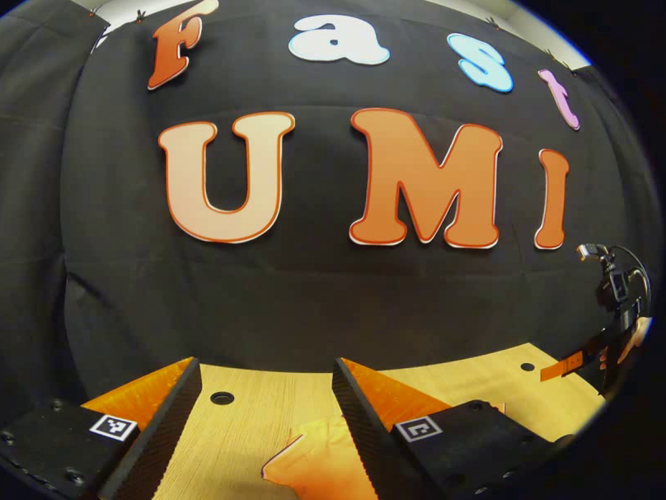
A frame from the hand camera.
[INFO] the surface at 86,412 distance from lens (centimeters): 4.4
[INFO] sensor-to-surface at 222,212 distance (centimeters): 49.6
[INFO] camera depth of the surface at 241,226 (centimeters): 50.3
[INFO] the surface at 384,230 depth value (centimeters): 52.9
